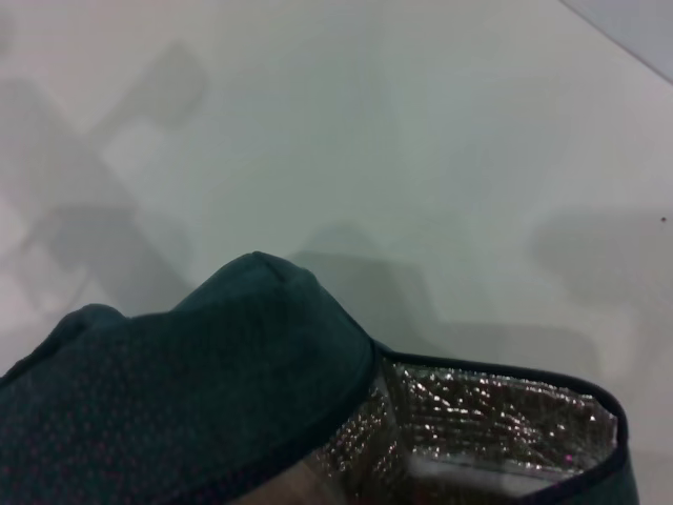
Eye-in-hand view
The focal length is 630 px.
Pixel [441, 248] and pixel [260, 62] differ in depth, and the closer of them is pixel [441, 248].
